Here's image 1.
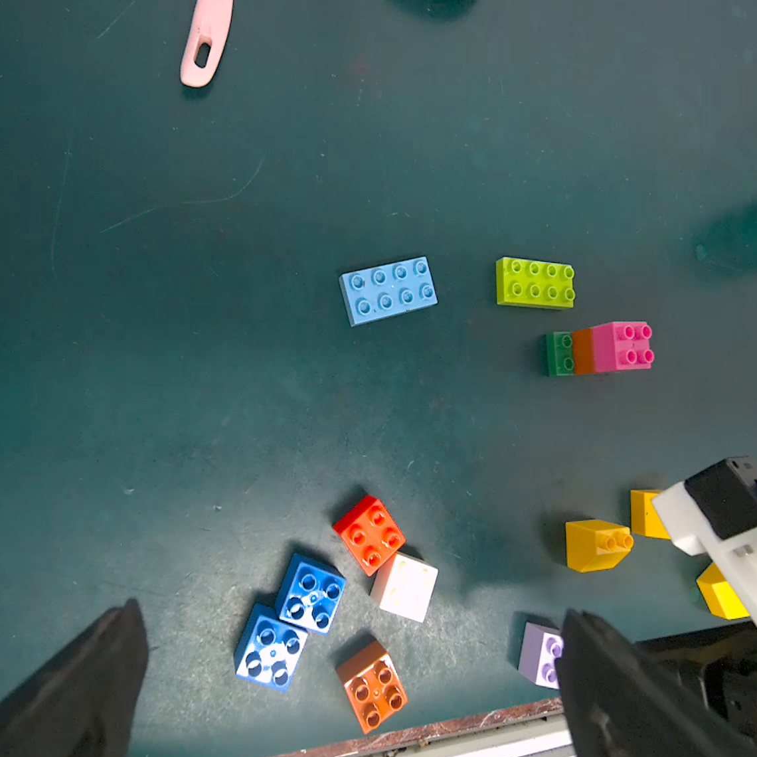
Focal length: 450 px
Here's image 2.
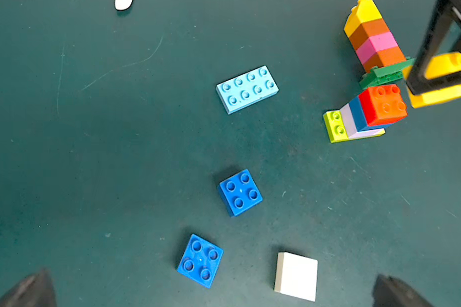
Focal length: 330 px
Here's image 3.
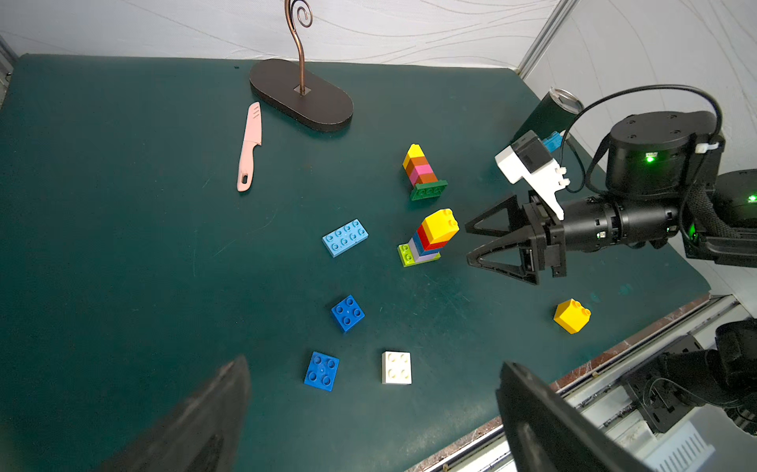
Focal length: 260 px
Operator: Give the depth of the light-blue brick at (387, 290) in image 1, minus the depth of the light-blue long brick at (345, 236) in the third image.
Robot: -100 millimeters
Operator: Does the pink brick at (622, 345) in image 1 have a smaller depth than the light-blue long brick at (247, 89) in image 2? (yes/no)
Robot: yes
